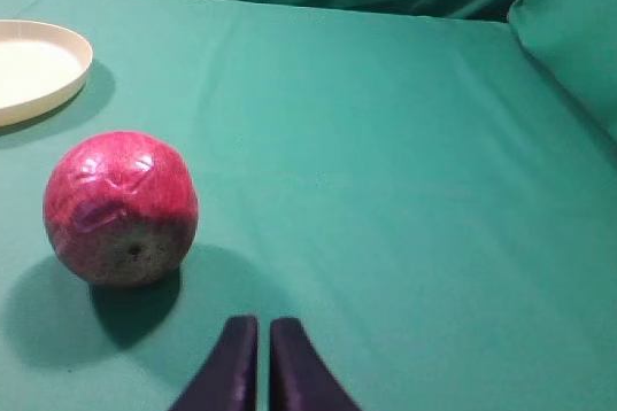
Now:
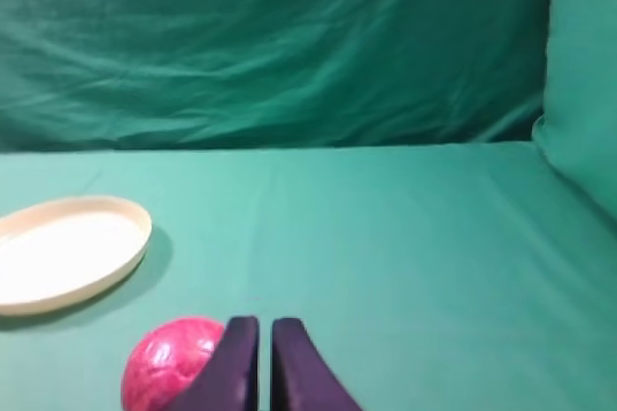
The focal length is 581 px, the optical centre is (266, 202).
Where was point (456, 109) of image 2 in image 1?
out of view
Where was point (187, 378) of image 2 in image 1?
[120, 186]
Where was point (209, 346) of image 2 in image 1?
[149, 160]
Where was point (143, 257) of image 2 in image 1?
[80, 89]
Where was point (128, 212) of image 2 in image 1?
[66, 43]
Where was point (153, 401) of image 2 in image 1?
[78, 207]
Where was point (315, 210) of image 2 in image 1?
[276, 63]
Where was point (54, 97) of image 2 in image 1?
out of view
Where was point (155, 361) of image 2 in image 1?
[85, 167]
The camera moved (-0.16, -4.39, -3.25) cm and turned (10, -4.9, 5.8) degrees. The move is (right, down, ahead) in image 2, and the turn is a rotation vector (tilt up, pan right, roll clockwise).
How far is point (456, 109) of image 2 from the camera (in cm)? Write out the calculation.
Same point in image 1: out of view, so can't triangulate
Estimated depth ~ 72.9 cm
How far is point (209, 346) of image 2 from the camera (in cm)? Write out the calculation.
Same point in image 1: (149, 160)
Lens distortion: small
With the camera's turn undone = (149, 160) rotated by (-10, 4.9, -5.8) degrees = (201, 271)
Parallax in y = 271 - 346 = -75 px
Pixels from centre = 271 - 202 = 69 px
Depth = (focal length * move down - pixels from centre * move ahead) / parallax = (581 * (-4.39) - 69 * (-3.25)) / (-75) = (-2550.59 - (-224.25)) / (-75) = -2326.34 / (-75) = 31.0 cm
